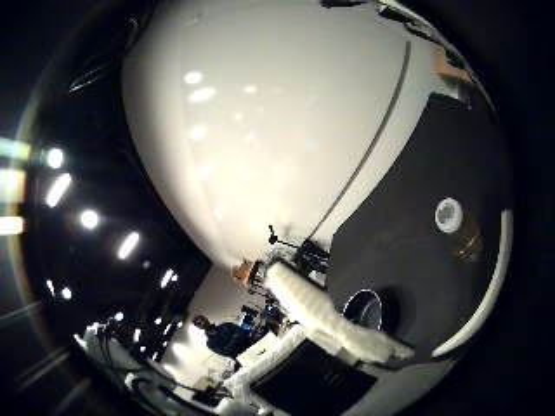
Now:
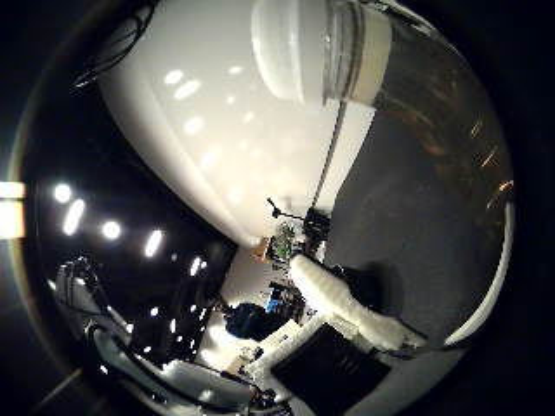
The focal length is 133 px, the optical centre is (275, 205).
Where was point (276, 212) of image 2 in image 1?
[273, 238]
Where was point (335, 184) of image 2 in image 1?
[338, 220]
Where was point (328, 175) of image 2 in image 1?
[334, 211]
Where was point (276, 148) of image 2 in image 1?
[294, 180]
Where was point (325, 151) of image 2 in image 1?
[338, 188]
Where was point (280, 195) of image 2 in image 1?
[280, 222]
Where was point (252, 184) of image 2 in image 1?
[254, 207]
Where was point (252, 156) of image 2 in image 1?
[266, 182]
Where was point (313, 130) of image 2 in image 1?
[333, 173]
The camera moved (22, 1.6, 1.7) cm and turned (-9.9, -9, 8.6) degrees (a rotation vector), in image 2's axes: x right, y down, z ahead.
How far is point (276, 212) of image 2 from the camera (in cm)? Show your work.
Same point in image 1: (273, 238)
Lens distortion: small
With the camera's turn undone = (273, 238) rotated by (9.9, 9, -8.6) degrees = (297, 213)
Parallax in x = 297 - 276 = 21 px
Pixels from centre = 297 - 275 = 22 px
Depth = (focal length * move right - pixels from centre * move ahead) / parallax = (133 * 22 - 22 * 1.7) / 21 = (2926 - 37.4) / 21 = 2888.6 / 21 = 137.6 cm
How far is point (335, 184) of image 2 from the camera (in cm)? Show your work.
Same point in image 1: (338, 220)
Lens distortion: small
With the camera's turn undone = (338, 220) rotated by (9.9, 9, -8.6) degrees = (366, 185)
Parallax in x = 366 - 335 = 31 px
Pixels from centre = 366 - 275 = 91 px
Depth = (focal length * move right - pixels from centre * move ahead) / parallax = (133 * 22 - 91 * 1.7) / 31 = (2926 - 154.7) / 31 = 2771.3 / 31 = 89.4 cm
